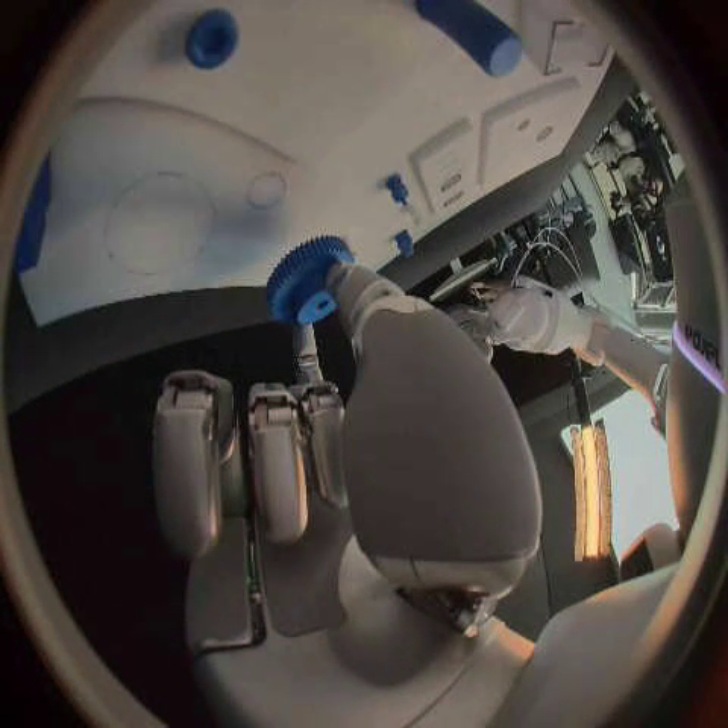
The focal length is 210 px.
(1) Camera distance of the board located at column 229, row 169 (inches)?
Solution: 2.8 inches
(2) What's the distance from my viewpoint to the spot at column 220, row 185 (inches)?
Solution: 2.9 inches
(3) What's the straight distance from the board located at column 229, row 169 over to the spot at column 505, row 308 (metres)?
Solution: 0.341 metres
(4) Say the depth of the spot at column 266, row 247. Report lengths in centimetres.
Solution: 13.8 centimetres
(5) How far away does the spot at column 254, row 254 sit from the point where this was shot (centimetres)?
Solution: 13.6 centimetres
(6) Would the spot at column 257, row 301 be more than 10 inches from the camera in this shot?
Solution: no
